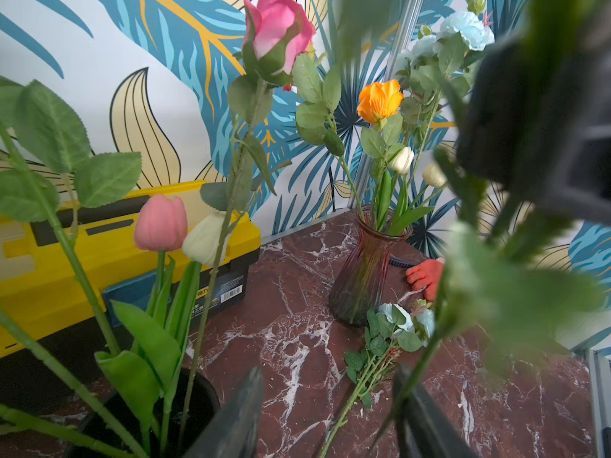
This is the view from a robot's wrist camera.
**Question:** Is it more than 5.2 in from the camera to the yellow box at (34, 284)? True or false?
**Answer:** true

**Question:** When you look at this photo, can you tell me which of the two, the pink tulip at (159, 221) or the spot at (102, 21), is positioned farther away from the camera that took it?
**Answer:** The spot at (102, 21), it's more distant.

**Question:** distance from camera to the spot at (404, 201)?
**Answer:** The spot at (404, 201) sits about 16.7 in away.

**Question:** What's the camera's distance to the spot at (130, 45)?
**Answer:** 14.3 in from the camera.

